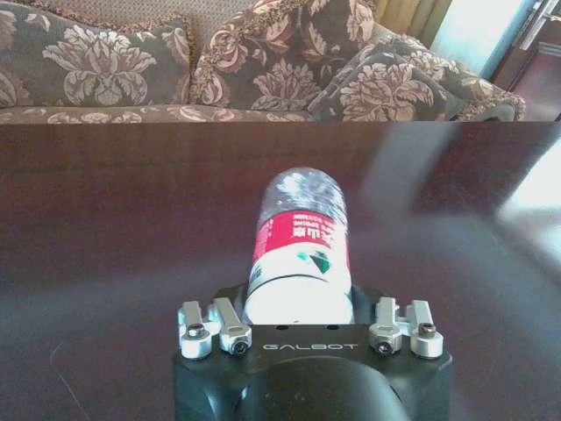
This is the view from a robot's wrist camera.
Give an estimate of the distance between pixel [505, 237] and pixel [379, 211]. I need it in cm. Return JSON.
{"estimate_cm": 14.2}

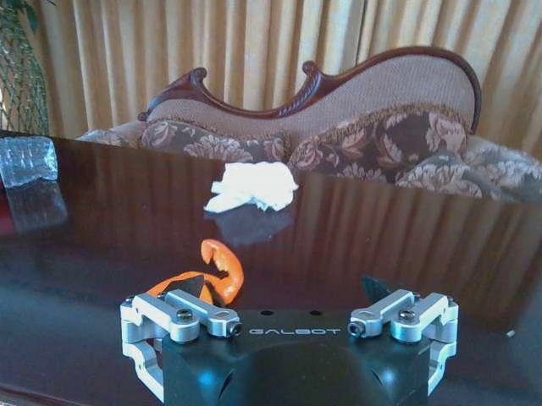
Give an estimate of the distance between the paper at [252, 187] and pixel [297, 147]. I need it in cm. Return JSON.
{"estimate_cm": 113.1}

